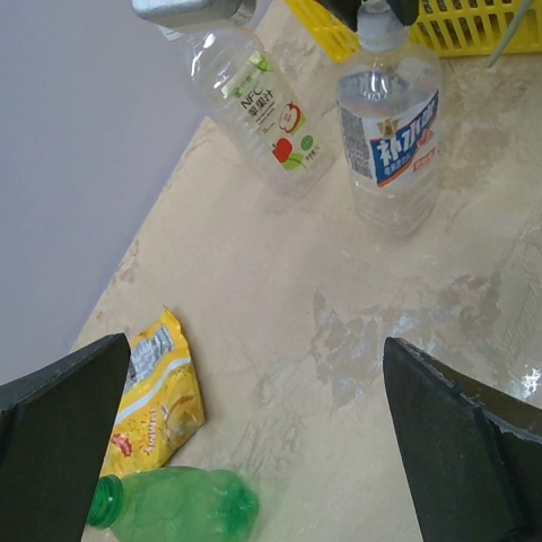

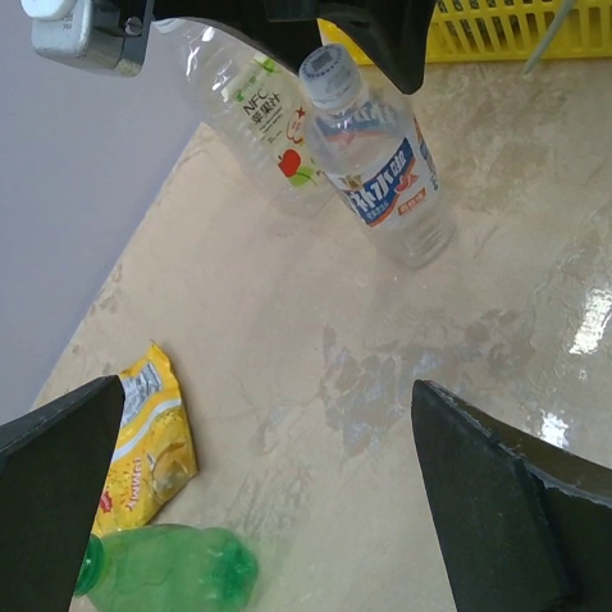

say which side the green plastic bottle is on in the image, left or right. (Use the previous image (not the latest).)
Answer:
Left.
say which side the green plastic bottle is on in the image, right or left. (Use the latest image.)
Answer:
Left.
